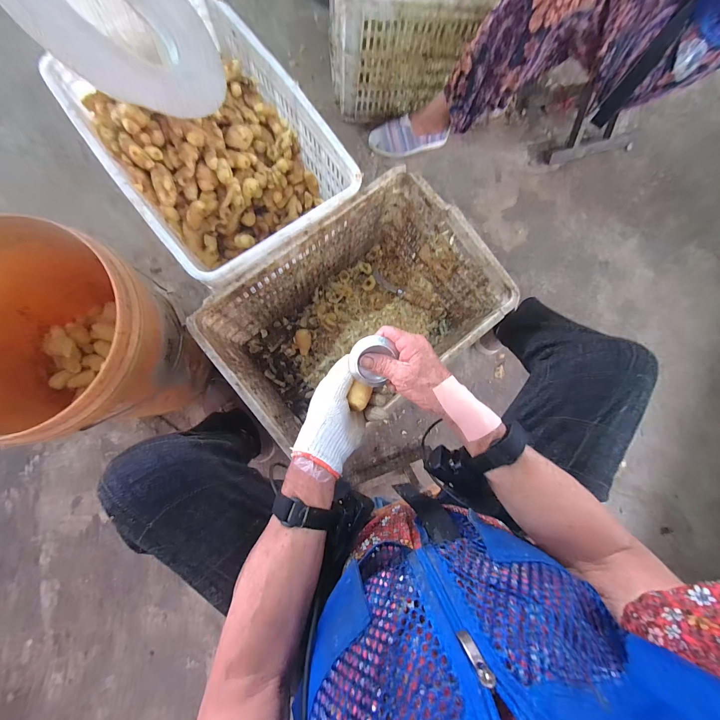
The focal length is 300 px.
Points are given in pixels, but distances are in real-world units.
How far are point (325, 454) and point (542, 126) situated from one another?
1230 mm

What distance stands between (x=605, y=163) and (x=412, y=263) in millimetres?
812

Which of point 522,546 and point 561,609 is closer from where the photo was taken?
point 561,609

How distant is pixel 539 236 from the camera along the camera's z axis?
0.914m

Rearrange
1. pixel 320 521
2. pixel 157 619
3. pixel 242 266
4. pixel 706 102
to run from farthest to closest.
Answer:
pixel 706 102, pixel 157 619, pixel 242 266, pixel 320 521

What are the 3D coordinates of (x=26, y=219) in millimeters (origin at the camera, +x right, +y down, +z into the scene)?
(-525, -221, 476)

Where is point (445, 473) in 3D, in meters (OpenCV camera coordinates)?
(0.100, 0.133, 0.352)

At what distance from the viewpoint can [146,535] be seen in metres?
0.293

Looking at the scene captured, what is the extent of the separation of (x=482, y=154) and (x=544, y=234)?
31.6cm

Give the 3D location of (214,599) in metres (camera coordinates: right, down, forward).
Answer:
(-0.153, 0.252, 0.318)

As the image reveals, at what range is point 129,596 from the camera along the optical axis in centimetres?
69.2

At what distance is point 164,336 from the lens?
52.2 centimetres

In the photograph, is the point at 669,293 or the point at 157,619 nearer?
the point at 157,619

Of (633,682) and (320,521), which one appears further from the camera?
(320,521)

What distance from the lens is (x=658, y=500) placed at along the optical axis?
852mm

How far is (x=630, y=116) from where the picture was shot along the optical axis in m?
1.016

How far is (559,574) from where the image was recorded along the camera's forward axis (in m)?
0.252

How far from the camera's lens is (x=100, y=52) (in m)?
0.446

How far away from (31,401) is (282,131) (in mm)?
745

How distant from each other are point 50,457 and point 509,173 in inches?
57.81

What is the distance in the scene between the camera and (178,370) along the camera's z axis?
0.585 meters

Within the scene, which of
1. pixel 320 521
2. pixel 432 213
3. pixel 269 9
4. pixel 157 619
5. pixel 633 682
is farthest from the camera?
pixel 269 9

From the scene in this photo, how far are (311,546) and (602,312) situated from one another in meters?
1.039
